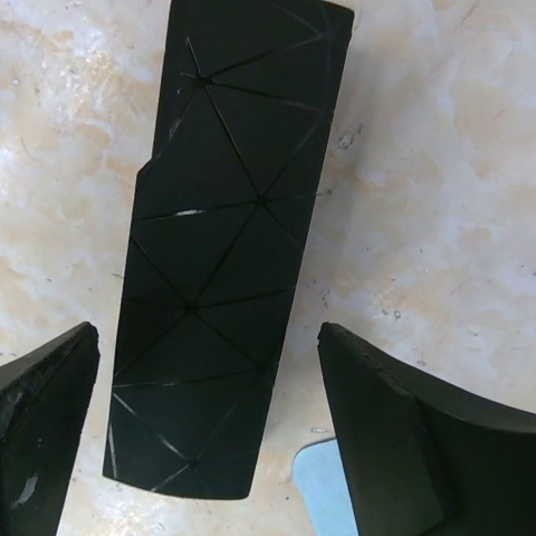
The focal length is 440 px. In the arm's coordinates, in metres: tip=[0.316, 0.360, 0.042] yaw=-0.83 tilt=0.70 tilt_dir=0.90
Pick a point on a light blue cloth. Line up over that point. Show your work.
Light blue cloth: at (319, 477)
Going straight down, the gripper lands at: (211, 330)
Offset right in the picture: about 0.043 m
Offset up in the picture: about -0.073 m
Picture right, in the arm's axes = (cos(yaw), sin(yaw)) = (cos(-0.83), sin(-0.83)) = (0.675, -0.738)
Picture up, in the arm's axes = (-sin(yaw), cos(yaw)) = (0.738, 0.675)
Move = offset right * picture right + offset up * picture up = 0.043 * (0.675, -0.738) + (-0.073) * (0.738, 0.675) = (-0.025, -0.081) m
Target = tip + move = (0.316, 0.360) + (-0.025, -0.081) = (0.291, 0.279) m
Distance to move = sqrt((-0.025)^2 + (-0.081)^2) = 0.085 m
Lined up to begin with (within 0.02 m)? 0.085 >= 0.02, so no
